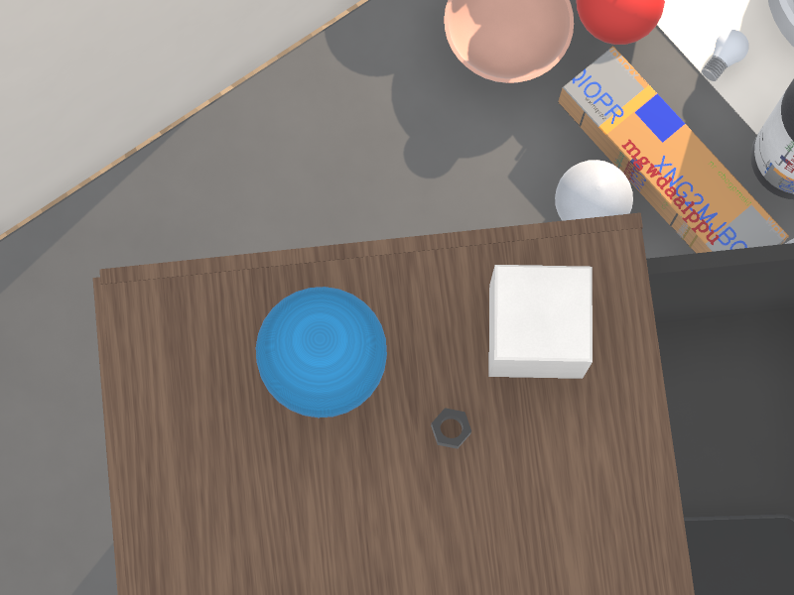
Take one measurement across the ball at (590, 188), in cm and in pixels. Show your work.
Real span ~ 5.3 cm
Edge pixels: (556, 192), (629, 185)
Span in the image = sqrt((629 - 556)**2 + (192 - 185)**2) = 73 px
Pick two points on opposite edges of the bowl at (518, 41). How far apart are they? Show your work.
Real span ~ 9.0 cm
Edge pixels: (449, 41), (570, 41)
Span in the image = 570 - 449 = 121 px
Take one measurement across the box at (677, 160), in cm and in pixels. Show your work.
Real span ~ 5.8 cm
Edge pixels: (641, 193), (700, 140)
Span in the image = sqrt((700 - 641)**2 + (193 - 140)**2) = 79 px
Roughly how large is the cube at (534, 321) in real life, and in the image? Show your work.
Real span ~ 4.5 cm
Edge pixels: (489, 321), (592, 321)
Span in the image = 592 - 489 = 103 px
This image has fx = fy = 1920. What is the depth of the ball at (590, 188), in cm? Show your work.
Distance from the camera = focal length * real span / span in the image = 1920 * 5.3 / 73 = 139.4 cm
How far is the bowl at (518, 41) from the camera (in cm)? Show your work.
Distance from the camera = focal length * real span / span in the image = 1920 * 9.0 / 121 = 142.8 cm
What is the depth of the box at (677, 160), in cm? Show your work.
Distance from the camera = focal length * real span / span in the image = 1920 * 5.8 / 79 = 141.0 cm
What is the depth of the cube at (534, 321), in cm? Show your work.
Distance from the camera = focal length * real span / span in the image = 1920 * 4.5 / 103 = 83.9 cm
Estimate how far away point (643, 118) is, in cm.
140.9
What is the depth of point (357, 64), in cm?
145.4
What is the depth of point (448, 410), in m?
0.87
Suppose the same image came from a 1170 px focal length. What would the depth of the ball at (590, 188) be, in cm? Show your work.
Distance from the camera = focal length * real span / span in the image = 1170 * 5.3 / 73 = 84.9 cm
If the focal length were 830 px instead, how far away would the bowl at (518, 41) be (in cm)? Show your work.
Distance from the camera = focal length * real span / span in the image = 830 * 9.0 / 121 = 61.7 cm
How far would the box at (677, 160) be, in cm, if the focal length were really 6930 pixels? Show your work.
Distance from the camera = focal length * real span / span in the image = 6930 * 5.8 / 79 = 508.8 cm
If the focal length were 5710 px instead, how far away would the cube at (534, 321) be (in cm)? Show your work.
Distance from the camera = focal length * real span / span in the image = 5710 * 4.5 / 103 = 249.5 cm
